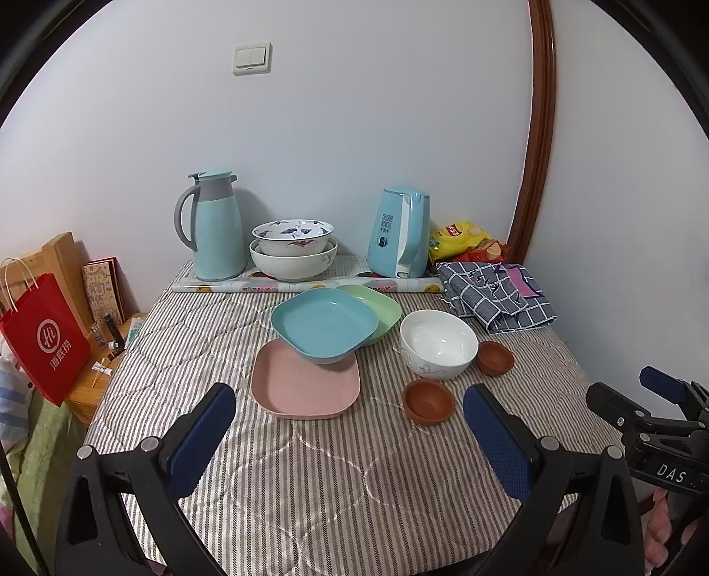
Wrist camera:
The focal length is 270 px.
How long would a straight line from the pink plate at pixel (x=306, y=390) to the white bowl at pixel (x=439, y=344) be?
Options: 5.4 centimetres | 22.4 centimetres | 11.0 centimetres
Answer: 22.4 centimetres
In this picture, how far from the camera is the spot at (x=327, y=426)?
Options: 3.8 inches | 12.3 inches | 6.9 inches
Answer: 12.3 inches
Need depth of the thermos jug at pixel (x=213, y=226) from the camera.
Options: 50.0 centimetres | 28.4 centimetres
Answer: 50.0 centimetres
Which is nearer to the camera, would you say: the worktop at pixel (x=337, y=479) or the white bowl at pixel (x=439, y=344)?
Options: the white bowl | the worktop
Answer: the worktop
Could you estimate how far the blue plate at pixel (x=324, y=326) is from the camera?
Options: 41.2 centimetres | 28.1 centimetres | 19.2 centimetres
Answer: 41.2 centimetres
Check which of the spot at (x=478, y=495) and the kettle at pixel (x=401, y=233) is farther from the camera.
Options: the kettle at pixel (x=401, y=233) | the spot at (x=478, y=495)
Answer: the kettle at pixel (x=401, y=233)
